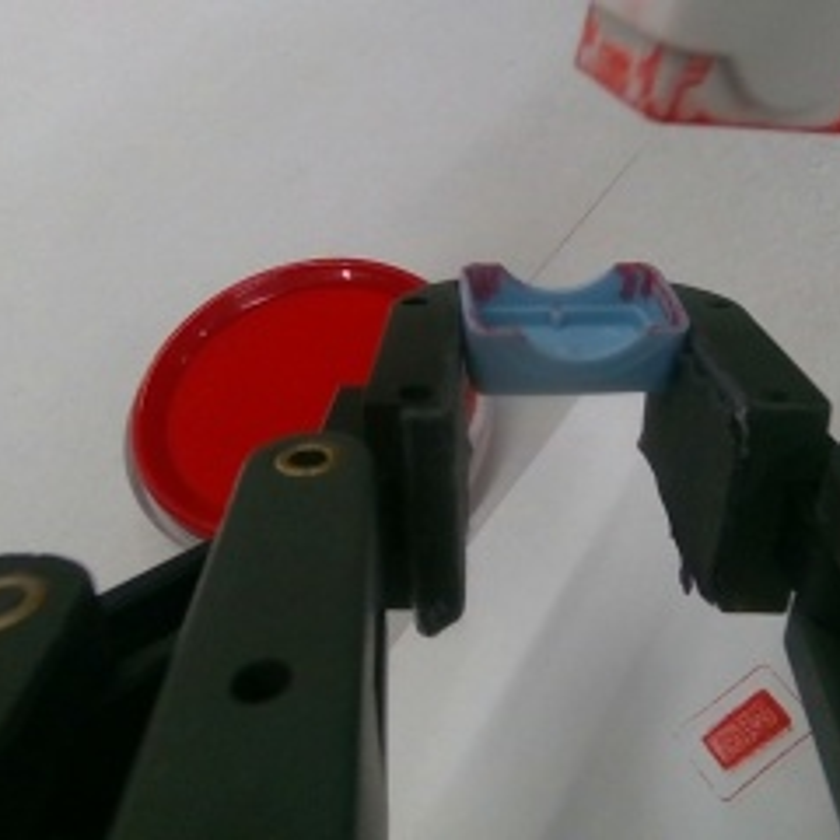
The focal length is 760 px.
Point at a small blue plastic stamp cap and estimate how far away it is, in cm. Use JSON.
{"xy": [572, 327], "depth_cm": 8.3}
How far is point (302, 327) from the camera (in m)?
0.178
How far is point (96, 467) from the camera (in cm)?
17.6
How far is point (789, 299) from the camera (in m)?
0.186
